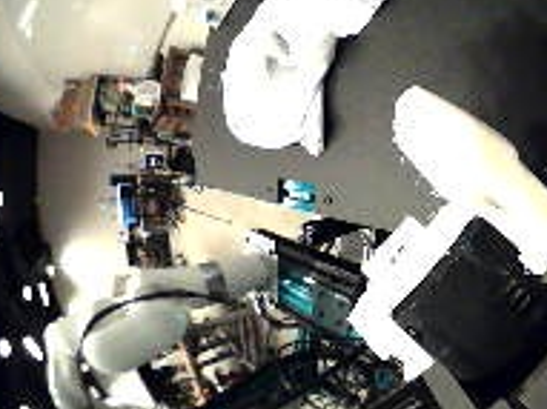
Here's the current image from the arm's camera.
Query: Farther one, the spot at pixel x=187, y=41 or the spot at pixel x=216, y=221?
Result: spot at pixel x=216, y=221
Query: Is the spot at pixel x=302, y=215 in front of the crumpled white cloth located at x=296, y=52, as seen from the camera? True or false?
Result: False
